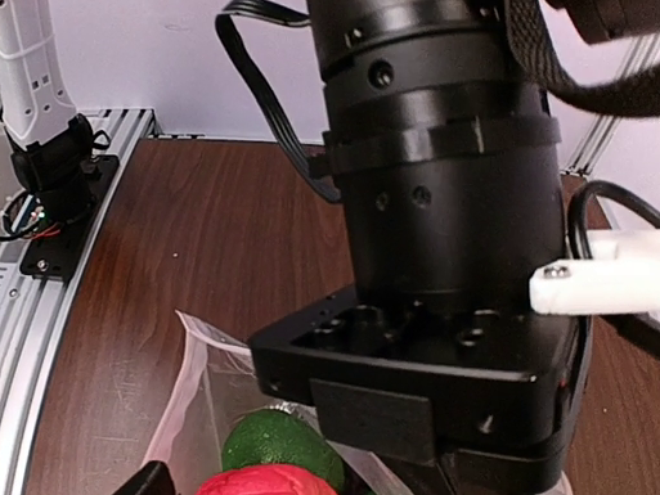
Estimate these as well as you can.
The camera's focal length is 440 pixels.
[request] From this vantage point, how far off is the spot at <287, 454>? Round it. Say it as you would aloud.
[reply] Twenty-one centimetres.
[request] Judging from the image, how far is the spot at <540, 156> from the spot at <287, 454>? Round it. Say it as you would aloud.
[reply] Twenty centimetres.
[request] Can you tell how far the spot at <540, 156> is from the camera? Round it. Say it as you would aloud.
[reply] Eight centimetres.
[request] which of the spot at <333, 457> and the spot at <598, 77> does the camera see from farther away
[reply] The spot at <598, 77>.
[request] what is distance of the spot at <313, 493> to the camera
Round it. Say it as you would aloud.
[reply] Sixteen centimetres.
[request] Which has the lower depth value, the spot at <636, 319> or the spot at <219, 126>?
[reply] The spot at <636, 319>.
